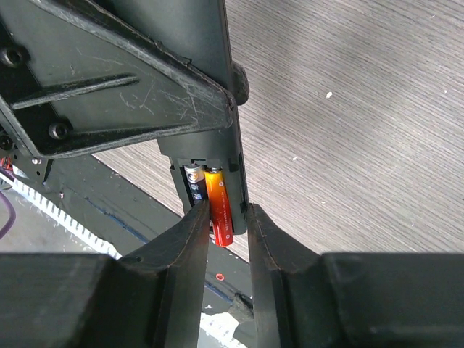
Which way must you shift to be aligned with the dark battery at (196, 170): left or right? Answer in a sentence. Relative to my fingers, the dark battery at (196, 170) is on my left.
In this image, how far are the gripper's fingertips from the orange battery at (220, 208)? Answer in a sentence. The Euclidean distance from the gripper fingertips to the orange battery at (220, 208) is 0.009 m.
